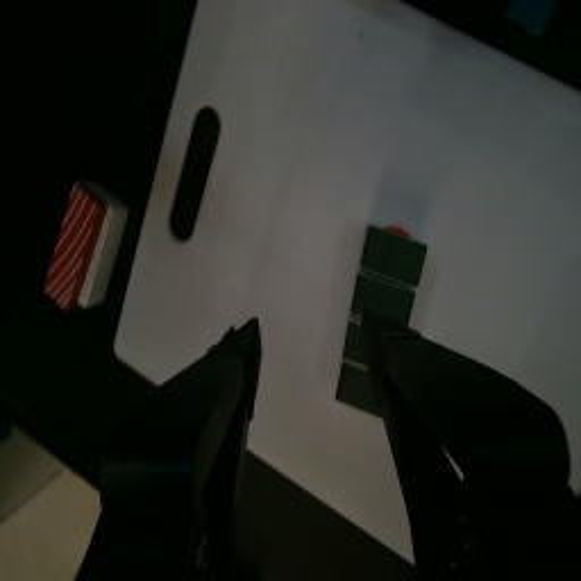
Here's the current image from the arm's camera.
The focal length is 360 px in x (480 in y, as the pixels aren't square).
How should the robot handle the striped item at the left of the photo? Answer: It should grip the item gently by its opposite sides so that it is not squashed or knocked away.
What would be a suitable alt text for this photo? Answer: A dim view from above shows two dark gripper fingers over a white board, with several small items nearby.
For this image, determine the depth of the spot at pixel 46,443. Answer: 36.8 centimeters
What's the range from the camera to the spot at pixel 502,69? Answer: 25.4 centimeters
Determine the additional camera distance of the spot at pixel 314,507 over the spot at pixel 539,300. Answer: 5.1 centimeters
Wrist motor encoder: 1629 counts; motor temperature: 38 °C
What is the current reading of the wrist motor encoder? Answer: 1629 counts
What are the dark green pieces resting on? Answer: The white board
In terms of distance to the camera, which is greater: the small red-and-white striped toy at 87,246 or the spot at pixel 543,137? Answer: the small red-and-white striped toy at 87,246
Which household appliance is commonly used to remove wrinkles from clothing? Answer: An iron
